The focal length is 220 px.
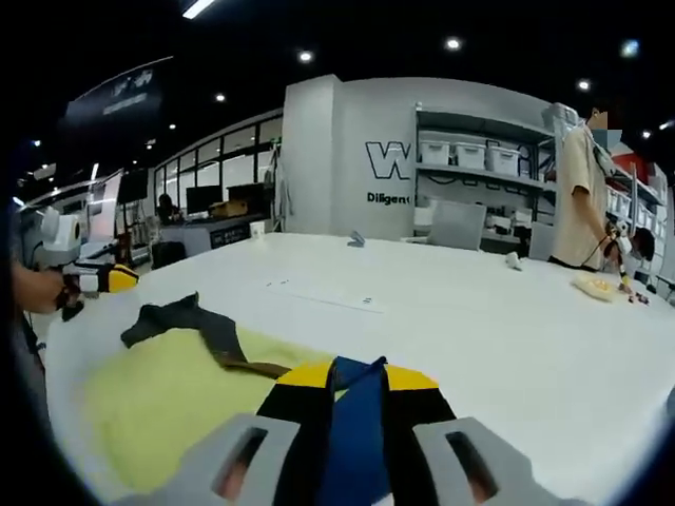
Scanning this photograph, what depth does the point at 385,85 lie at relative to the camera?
2123mm

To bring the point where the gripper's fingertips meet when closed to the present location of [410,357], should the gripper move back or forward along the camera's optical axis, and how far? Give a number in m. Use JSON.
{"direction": "forward", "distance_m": 0.145}

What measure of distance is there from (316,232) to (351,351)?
247.6 cm

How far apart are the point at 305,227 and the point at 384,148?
1.373 m

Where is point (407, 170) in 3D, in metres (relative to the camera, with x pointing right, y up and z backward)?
(0.662, 1.105, -2.379)

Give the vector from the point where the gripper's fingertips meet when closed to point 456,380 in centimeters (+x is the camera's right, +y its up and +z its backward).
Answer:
(11.8, -8.6, -9.8)

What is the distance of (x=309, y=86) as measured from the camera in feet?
7.034

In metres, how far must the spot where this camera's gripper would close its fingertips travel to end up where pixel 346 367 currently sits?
0.134

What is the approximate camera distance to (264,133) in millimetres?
3245

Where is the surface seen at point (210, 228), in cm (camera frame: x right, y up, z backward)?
(-142.7, 37.4, -192.4)

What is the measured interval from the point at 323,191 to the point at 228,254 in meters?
1.942

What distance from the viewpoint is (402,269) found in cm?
62.4

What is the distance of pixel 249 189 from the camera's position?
3.334 m

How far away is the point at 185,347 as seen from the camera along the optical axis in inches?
9.46

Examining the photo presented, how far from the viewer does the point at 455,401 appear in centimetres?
19.5

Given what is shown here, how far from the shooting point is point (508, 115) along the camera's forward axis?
172.9cm

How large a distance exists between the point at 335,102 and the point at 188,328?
9.343 ft

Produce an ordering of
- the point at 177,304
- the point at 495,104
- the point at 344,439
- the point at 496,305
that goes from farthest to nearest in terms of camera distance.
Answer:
the point at 495,104
the point at 496,305
the point at 177,304
the point at 344,439

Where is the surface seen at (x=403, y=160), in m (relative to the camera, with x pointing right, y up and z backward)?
(0.615, 1.221, -2.362)

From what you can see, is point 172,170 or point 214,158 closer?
point 214,158

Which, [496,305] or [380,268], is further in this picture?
[380,268]

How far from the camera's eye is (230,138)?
3484 millimetres

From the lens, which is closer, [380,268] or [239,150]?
[380,268]

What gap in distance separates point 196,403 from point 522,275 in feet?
2.794

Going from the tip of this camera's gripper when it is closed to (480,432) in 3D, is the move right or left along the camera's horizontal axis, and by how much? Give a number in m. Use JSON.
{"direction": "right", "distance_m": 0.032}

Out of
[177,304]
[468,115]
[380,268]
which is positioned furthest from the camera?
[468,115]

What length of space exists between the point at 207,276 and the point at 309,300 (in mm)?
333
